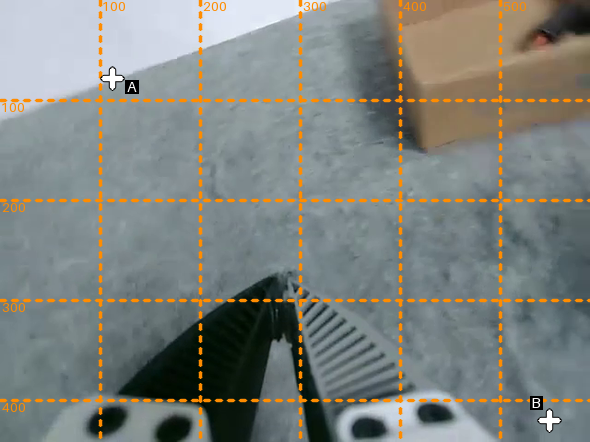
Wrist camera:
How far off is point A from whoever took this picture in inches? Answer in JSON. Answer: {"answer_in": 17.3}
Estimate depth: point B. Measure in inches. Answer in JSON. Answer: {"answer_in": 6.5}
